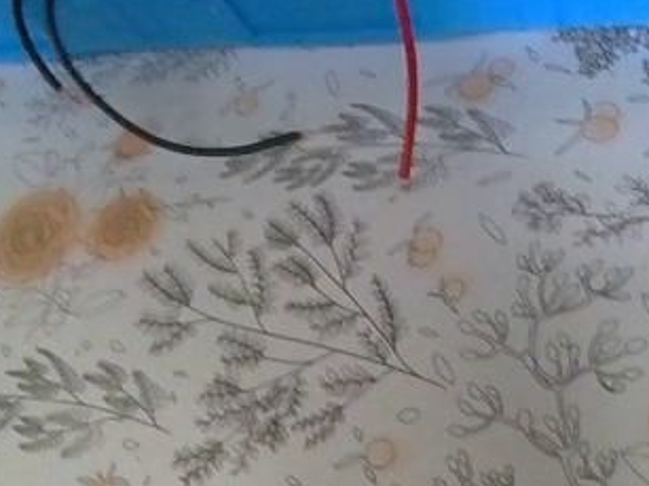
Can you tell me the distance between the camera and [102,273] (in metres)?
0.314

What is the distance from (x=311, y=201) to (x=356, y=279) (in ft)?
0.121

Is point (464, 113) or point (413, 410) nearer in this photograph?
point (413, 410)

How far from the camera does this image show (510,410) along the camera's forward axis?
0.229m

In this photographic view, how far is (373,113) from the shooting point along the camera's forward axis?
0.297 metres

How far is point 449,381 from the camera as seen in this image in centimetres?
24.1

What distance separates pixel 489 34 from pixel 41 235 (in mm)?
186

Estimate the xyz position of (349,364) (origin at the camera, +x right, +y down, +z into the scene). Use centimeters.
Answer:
(0.8, 3.8, 25.6)

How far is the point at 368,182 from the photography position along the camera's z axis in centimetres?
28.4

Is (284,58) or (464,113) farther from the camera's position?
(284,58)

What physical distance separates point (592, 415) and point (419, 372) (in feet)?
0.175

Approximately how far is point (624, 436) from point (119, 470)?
6.29 inches

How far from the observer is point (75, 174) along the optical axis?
0.342 metres

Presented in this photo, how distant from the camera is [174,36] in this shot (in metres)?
0.311

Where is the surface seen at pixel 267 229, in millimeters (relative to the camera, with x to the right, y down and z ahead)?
(-19, -4, 293)

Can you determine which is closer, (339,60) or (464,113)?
(464,113)

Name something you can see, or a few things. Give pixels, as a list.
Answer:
- black cable [153,138]

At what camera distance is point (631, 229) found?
23.9 cm
